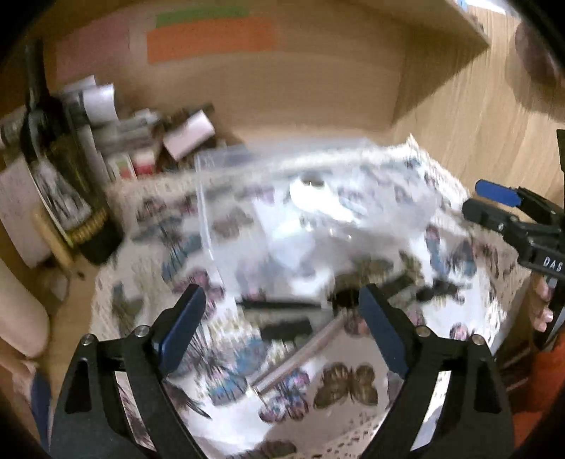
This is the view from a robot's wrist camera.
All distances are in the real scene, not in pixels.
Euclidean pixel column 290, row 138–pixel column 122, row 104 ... 325 mm
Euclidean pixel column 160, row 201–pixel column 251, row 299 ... 183 mm
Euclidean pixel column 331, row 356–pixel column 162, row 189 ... 279 mm
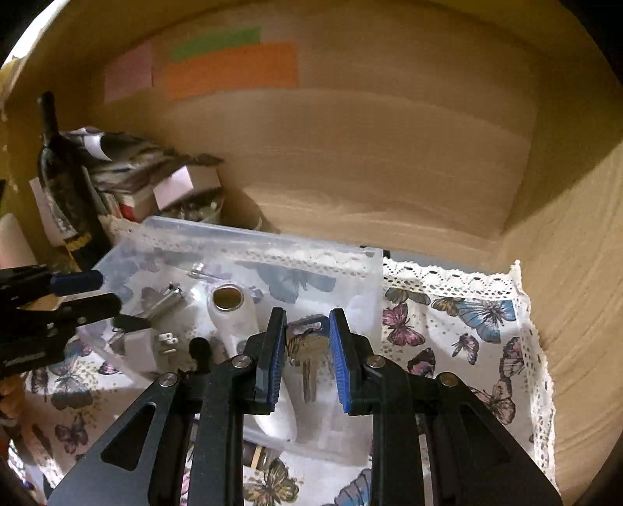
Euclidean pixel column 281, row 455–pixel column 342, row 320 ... 121 mm
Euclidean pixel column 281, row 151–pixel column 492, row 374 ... 360 mm
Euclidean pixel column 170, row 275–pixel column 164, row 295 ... 33 mm
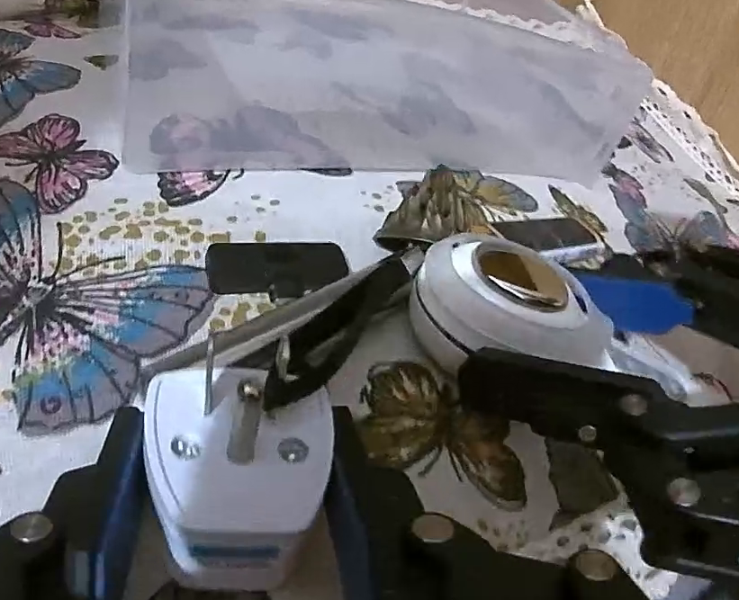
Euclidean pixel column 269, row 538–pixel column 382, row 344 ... 82 mm
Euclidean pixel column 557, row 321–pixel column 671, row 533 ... 69 mm
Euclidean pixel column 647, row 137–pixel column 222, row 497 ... 454 mm
